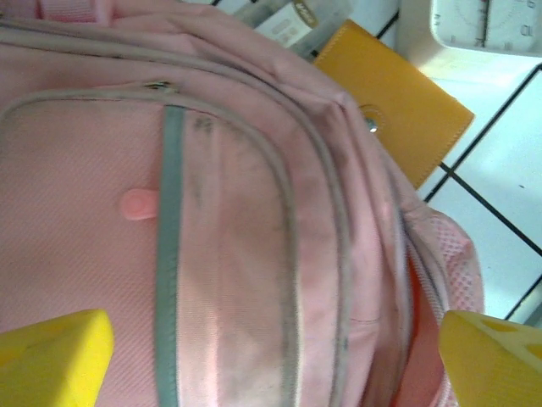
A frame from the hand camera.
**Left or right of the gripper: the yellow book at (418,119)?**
right

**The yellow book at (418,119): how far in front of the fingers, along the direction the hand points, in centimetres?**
14.6

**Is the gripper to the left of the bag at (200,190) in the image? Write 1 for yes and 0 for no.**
0

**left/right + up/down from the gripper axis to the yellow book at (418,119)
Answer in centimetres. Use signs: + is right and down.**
9.3, -2.7

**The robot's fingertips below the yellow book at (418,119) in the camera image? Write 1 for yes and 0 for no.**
1

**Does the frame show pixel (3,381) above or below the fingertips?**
below

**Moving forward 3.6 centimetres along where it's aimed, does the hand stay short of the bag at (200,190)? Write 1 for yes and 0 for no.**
1

